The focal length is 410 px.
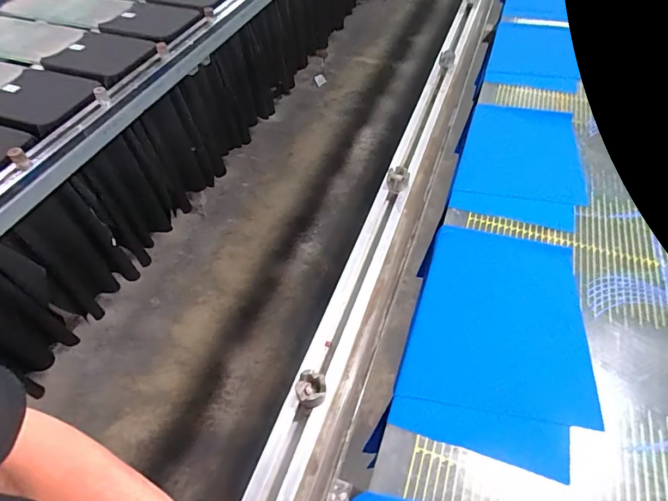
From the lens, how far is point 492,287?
0.619 meters

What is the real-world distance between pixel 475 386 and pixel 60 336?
1.016 m

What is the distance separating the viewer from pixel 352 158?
193.7cm

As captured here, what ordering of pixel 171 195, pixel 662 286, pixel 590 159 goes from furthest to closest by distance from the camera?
1. pixel 171 195
2. pixel 590 159
3. pixel 662 286

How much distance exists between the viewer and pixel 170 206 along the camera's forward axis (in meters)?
1.385

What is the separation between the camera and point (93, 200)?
1105 millimetres

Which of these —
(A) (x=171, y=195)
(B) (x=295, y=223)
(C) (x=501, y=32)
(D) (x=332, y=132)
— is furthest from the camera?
(D) (x=332, y=132)

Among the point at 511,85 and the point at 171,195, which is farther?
the point at 171,195

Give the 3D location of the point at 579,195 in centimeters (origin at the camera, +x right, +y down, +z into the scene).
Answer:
(43.3, -9.7, 72.4)

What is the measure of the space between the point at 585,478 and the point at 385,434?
0.223 m

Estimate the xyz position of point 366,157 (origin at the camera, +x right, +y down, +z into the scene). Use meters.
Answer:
(0.155, -0.439, 1.931)

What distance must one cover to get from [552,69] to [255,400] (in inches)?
46.54

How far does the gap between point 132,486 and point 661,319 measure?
678 mm

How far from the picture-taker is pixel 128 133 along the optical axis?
1073mm

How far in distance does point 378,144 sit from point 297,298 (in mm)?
885

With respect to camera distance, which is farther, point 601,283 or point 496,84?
point 496,84

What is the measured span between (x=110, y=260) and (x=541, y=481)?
116.4 cm

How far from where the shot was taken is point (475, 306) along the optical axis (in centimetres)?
60.5

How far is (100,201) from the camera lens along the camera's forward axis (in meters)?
1.131

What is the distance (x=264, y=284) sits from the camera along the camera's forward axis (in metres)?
1.522

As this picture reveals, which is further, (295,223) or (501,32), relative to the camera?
(295,223)

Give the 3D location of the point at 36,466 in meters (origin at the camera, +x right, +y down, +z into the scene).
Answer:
(-0.227, 0.165, 0.313)

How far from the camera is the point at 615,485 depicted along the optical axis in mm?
452
